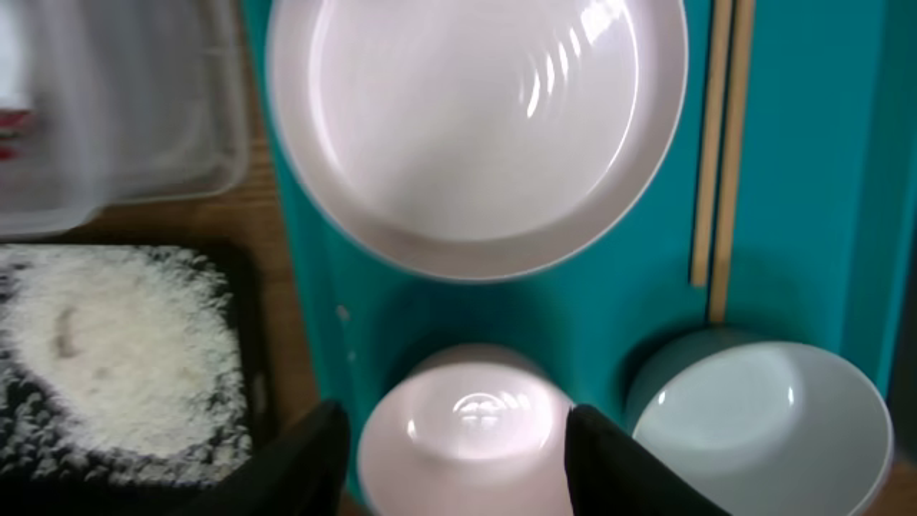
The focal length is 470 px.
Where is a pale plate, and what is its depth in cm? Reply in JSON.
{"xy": [476, 113], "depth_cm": 22.9}
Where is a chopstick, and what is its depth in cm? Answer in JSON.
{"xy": [742, 26], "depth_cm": 21.0}
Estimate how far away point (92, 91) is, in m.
0.232
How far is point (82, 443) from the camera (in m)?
0.304
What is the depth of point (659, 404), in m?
0.264
